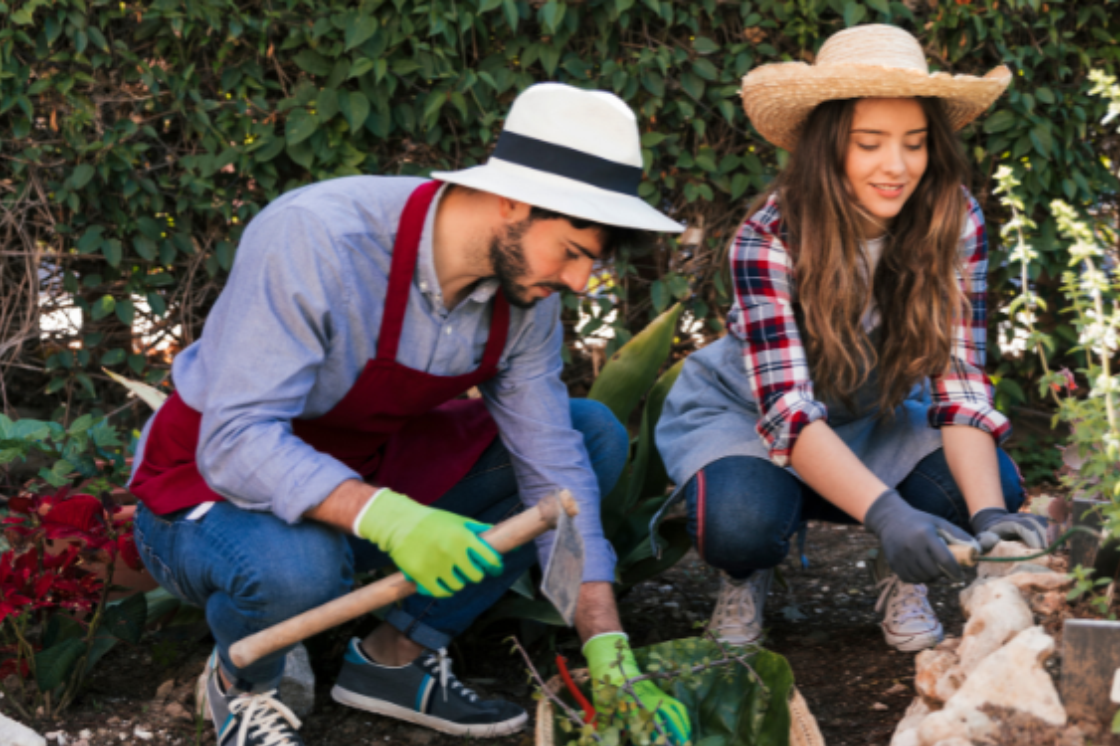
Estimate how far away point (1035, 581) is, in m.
1.85
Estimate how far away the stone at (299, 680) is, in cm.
213.9
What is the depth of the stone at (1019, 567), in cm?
197.0
